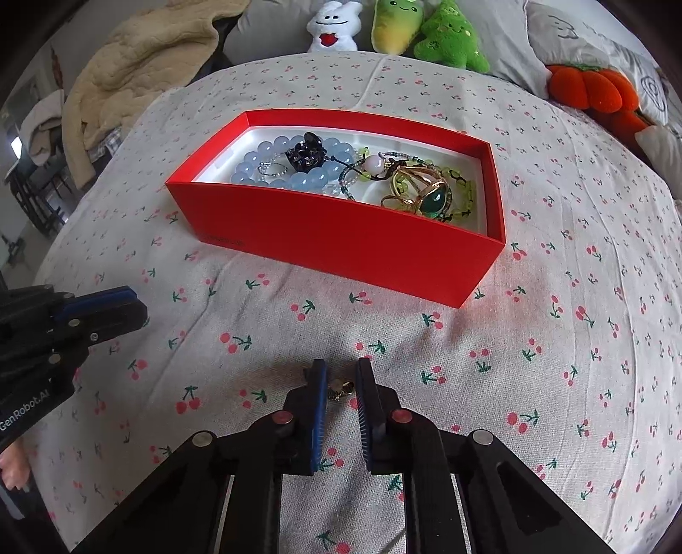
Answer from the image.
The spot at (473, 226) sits 11.0 cm from the camera.
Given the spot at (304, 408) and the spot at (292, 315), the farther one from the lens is the spot at (292, 315).
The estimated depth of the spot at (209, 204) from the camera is 12.2 cm.
